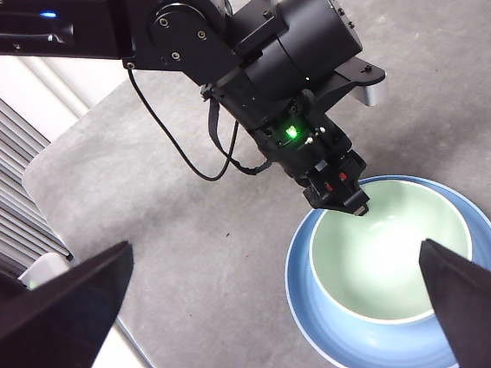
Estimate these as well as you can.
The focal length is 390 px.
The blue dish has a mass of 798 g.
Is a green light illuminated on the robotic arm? Yes, a green light is illuminated on the robotic arm.
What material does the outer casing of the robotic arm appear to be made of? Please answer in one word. Plastic
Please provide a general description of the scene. A black robotic arm reaches over a grey surface, with its end close to the rim of a pale green dish that rests in a larger blue one. Dark gripper fingers are visible at the lower left and right edges of the image. A ridged metallic object and some white items can be seen on the left.
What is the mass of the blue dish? The mass of the blue dish is 798 g.
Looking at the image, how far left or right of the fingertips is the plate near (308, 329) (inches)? Right: 1.1 in
